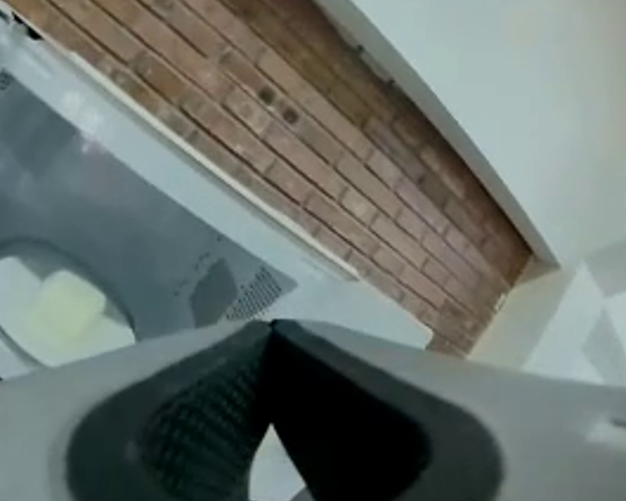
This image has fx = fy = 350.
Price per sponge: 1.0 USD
The dish at (50, 306) vs the point at (185, 152): is the first one nearer the camera? True or false? False
Estimate the distance from the camera to the point at (138, 24). Tell me briefly. I'd estimate 548 mm.
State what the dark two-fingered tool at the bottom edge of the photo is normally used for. Grasping and holding objects
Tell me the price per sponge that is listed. The listed price per sponge is 1.0 USD.
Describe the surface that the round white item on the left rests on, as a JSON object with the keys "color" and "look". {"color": "grey", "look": "flat and smooth, with dark patterned markings"}
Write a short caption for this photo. Gripper beside a brick wall
